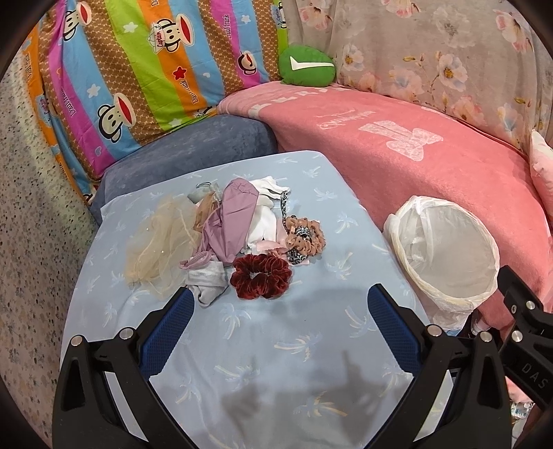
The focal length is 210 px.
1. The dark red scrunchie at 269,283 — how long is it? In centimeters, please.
8.6
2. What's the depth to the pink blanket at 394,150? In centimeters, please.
45.1
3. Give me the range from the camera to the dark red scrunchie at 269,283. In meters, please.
0.273
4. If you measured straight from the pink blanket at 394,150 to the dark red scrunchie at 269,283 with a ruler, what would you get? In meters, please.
0.433
